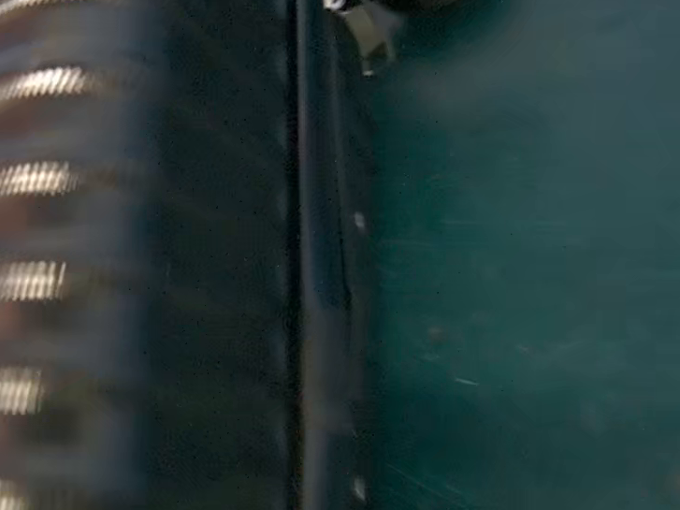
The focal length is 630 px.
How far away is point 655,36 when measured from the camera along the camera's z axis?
304 millimetres

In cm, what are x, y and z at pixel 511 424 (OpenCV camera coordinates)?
(6.2, 6.4, 28.4)

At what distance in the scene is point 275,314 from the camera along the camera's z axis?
0.165 metres

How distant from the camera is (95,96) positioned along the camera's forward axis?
12.7 cm

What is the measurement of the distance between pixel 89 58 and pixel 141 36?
12 millimetres

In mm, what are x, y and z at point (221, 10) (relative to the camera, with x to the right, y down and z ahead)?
(-29, -54, 154)

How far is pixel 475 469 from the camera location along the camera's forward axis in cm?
28.3

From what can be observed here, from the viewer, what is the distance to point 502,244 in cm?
30.1

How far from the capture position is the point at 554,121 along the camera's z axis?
30.7 cm

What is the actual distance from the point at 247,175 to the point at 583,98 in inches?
7.44

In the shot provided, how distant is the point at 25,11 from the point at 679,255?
242mm

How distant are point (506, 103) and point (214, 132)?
193 mm

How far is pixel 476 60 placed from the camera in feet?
1.054

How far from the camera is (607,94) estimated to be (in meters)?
0.304

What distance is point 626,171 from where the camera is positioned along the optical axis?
295 millimetres

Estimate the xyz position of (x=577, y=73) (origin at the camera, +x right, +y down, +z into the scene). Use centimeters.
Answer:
(8.6, -6.6, 30.9)
